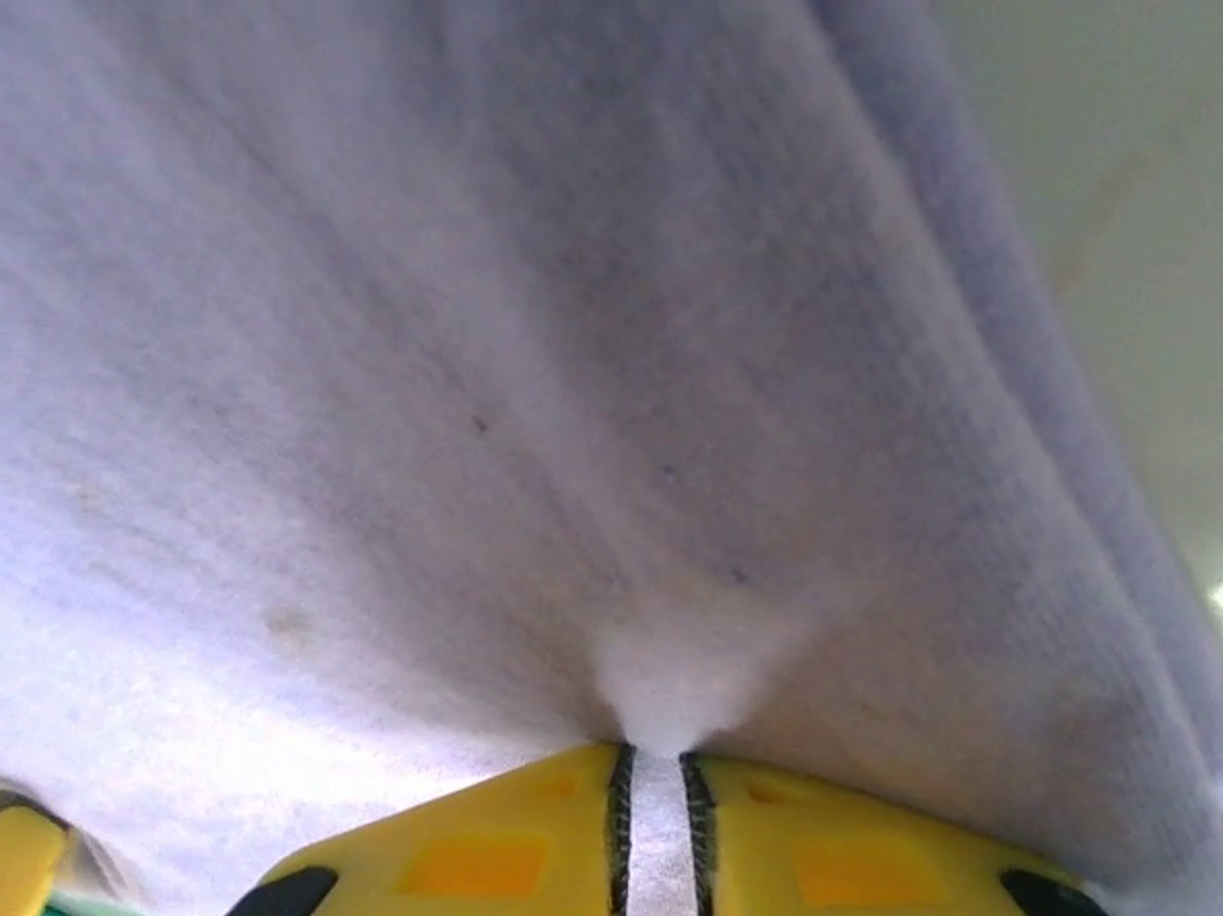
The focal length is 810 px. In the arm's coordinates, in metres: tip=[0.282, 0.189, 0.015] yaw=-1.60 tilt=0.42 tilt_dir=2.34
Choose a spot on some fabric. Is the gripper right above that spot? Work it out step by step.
Fabric: at (509, 381)
Going straight down, the gripper lands at: (669, 775)
Gap right in the picture ≈ -0.016 m
Gap up in the picture ≈ 0.049 m
Picture right, in the arm's axes = (cos(yaw), sin(yaw)) = (cos(-1.60), sin(-1.60)) = (-0.029, -1.000)
Picture up, in the arm's axes = (-sin(yaw), cos(yaw)) = (1.000, -0.029)
Move = gap right * picture right + gap up * picture up = -0.016 * (-0.029, -1.000) + 0.049 * (1.000, -0.029) = (0.049, 0.015) m
Goal = tip + move = (0.282, 0.189) + (0.049, 0.015) = (0.331, 0.204) m
Distance to move = sqrt(0.049^2 + 0.015^2) = 0.051 m
Lined up (within 0.02 m)? 0.051 >= 0.02, so no
